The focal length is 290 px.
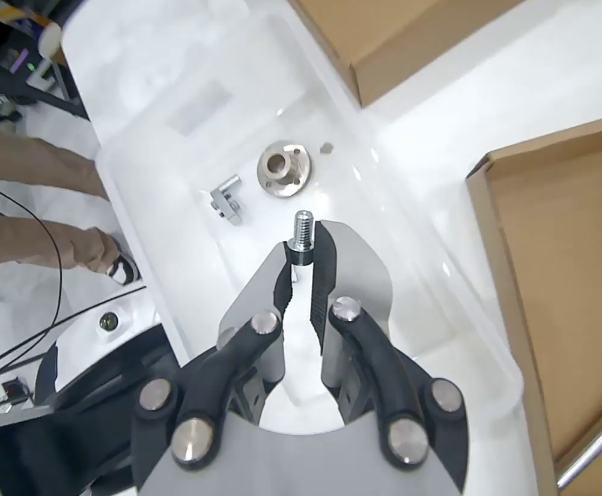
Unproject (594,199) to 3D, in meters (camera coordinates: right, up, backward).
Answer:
(0.232, 0.036, -0.204)

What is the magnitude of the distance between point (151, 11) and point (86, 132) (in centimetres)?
115.3

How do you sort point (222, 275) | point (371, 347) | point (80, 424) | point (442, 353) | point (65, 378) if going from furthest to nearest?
point (65, 378)
point (80, 424)
point (222, 275)
point (442, 353)
point (371, 347)

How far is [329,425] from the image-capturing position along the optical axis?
280 mm

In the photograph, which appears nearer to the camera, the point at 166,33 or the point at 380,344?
the point at 380,344

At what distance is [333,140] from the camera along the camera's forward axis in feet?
0.888

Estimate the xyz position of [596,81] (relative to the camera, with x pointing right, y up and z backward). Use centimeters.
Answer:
(24.0, 13.3, -19.6)

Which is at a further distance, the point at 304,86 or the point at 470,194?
the point at 304,86

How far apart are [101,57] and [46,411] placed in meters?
0.687

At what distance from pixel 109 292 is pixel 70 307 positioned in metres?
0.247

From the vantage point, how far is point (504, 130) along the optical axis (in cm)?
22.1

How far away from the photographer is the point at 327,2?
269 mm

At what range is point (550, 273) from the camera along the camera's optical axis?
0.714 ft

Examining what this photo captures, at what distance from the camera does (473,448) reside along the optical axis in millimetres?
239

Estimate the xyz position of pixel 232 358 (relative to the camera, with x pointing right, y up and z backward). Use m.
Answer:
(-0.018, -0.029, -0.077)

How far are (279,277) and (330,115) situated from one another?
0.710ft

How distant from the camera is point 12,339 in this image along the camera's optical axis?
55.19 inches

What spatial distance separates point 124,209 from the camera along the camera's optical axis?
0.250 meters

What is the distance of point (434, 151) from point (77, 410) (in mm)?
824

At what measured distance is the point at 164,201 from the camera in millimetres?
296

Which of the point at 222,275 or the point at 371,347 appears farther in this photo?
the point at 222,275

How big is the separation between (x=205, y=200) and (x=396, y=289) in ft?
0.721

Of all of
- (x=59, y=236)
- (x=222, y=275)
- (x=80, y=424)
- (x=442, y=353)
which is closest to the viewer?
(x=442, y=353)
